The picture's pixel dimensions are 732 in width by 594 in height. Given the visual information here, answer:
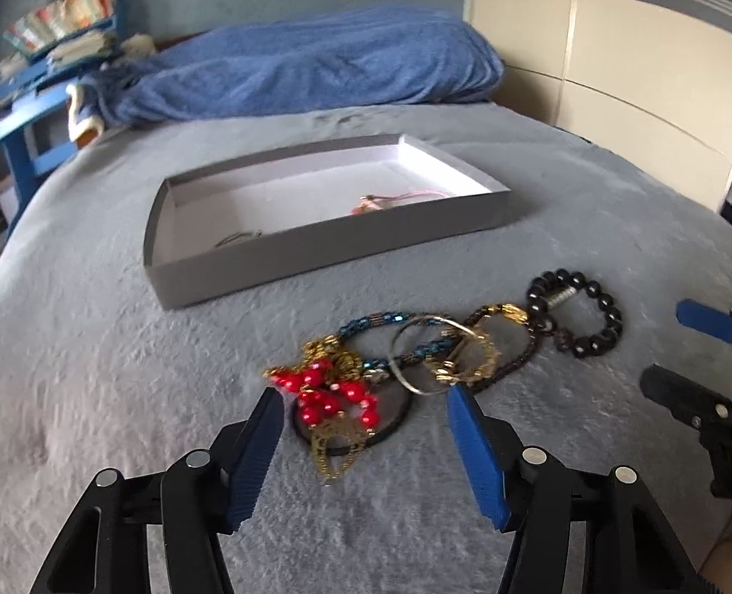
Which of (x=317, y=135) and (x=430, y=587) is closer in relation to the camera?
(x=430, y=587)

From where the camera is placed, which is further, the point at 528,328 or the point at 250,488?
the point at 528,328

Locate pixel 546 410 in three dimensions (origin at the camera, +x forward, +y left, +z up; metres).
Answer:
(0.143, -0.090, -0.056)

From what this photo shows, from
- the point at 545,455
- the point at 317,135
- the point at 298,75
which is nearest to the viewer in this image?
the point at 545,455

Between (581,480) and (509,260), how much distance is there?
0.207 metres

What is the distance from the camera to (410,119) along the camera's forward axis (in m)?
0.649

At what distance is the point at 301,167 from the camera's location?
0.354m

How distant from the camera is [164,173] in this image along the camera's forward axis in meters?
0.406

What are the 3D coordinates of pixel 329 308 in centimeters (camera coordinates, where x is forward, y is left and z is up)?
(19.8, 2.2, -0.7)

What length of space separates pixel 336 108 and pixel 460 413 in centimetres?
94.8

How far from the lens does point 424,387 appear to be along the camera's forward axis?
6.18 inches

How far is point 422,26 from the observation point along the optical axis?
0.827 metres

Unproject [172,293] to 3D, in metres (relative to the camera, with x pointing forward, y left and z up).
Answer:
(0.183, 0.120, 0.003)

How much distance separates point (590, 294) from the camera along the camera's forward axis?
21.1 cm

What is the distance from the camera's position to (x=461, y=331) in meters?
0.177

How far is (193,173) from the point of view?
303 mm

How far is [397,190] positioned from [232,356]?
23.5 centimetres

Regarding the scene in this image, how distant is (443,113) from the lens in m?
0.756

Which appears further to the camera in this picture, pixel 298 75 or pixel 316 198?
pixel 298 75

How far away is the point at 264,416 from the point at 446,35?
1173 mm

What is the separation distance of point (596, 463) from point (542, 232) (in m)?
0.226

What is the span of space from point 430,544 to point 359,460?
0.047 metres

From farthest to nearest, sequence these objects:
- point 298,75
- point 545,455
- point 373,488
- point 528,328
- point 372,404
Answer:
point 298,75 > point 528,328 > point 372,404 > point 373,488 > point 545,455
